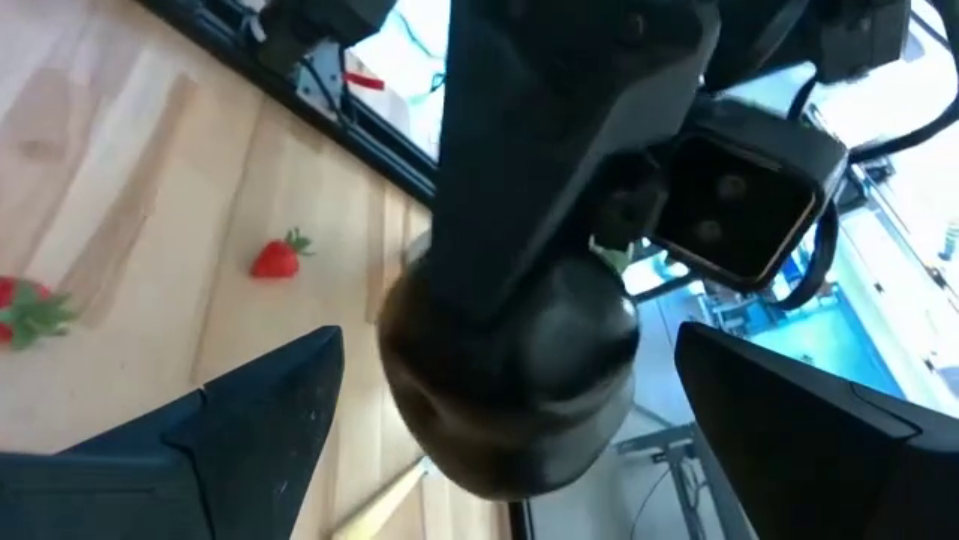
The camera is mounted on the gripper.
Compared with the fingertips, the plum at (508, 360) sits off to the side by 0.2 inches left.
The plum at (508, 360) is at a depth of 3.4 inches.
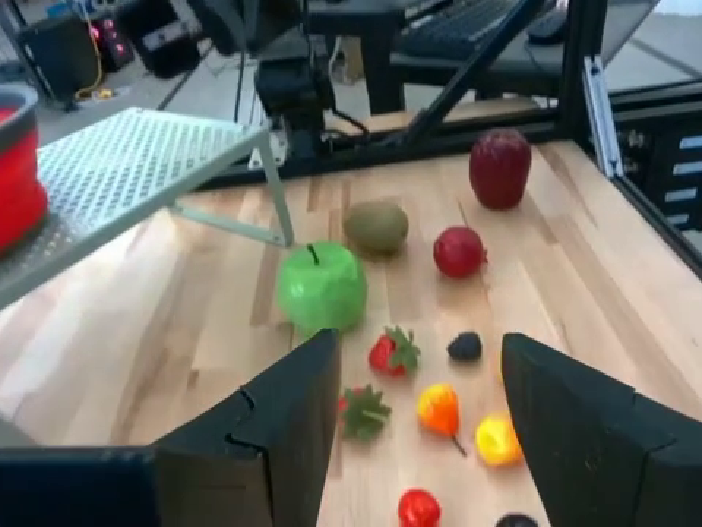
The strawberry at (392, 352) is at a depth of 14.3 inches.
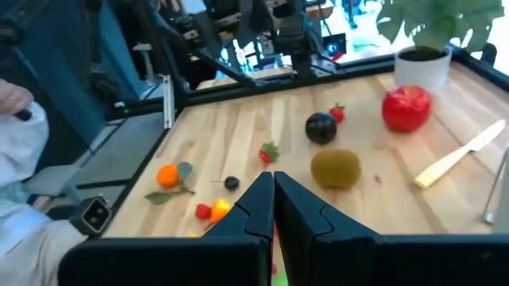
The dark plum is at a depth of 18.4 inches.
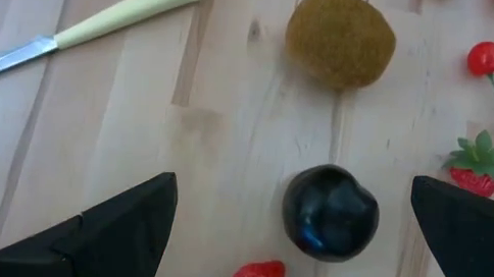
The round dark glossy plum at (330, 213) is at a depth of 7.1 inches.
